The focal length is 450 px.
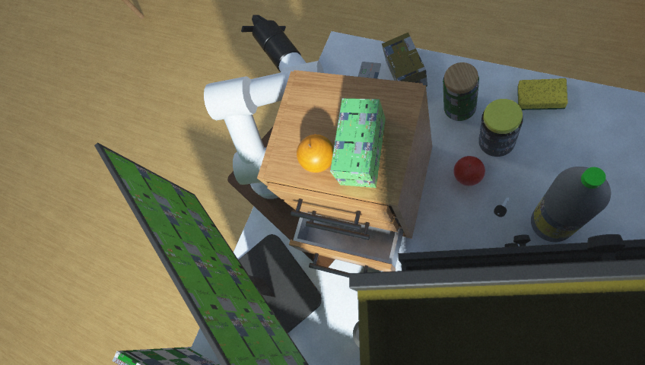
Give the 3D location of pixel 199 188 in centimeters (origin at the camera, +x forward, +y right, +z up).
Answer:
(205.4, -55.9, -2.9)

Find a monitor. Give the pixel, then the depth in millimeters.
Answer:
(219, 271), 836 millimeters

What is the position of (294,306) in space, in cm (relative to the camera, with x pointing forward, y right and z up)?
(105.4, -6.5, -29.1)

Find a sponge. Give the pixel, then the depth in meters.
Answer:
(542, 94), 1.033 meters

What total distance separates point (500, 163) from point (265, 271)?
61.0cm

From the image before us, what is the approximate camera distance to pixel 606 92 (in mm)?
1025

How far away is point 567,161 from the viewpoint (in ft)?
3.286

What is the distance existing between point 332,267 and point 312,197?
0.298 m

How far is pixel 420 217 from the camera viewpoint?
1.050m

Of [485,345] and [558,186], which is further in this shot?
[558,186]

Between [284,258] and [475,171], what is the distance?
0.487 meters

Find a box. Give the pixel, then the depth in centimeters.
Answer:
(405, 60), 109.7 centimeters

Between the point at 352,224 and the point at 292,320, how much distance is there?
34.8 centimetres

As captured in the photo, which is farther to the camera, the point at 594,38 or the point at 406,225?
the point at 594,38

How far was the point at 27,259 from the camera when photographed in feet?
7.188

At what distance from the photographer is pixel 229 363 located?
24.02 inches

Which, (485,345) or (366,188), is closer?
(485,345)

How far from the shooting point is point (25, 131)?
246.3 cm

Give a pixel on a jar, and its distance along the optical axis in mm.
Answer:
(500, 127), 920 mm

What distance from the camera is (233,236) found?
193.5 centimetres

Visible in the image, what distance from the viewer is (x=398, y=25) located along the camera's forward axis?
2.039 metres
